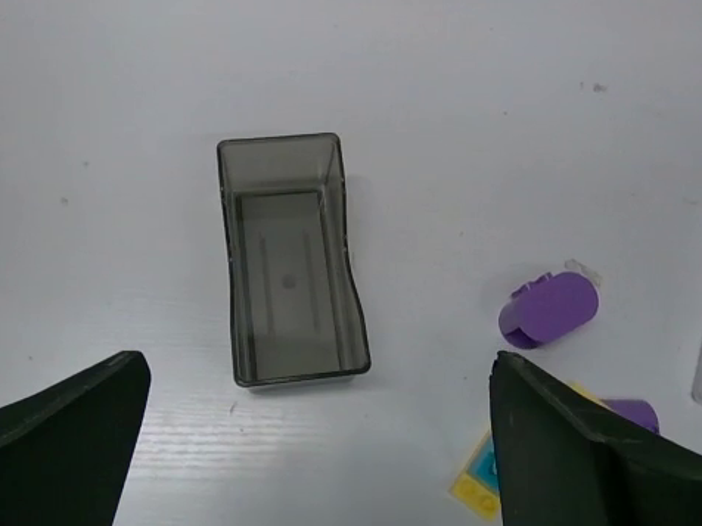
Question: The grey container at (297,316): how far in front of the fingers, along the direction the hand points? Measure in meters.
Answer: approx. 0.171 m

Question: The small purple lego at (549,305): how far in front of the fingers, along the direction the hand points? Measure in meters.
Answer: approx. 0.167 m

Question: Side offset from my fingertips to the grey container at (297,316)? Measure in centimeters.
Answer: left 1.5 cm

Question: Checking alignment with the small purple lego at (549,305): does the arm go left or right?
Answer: right

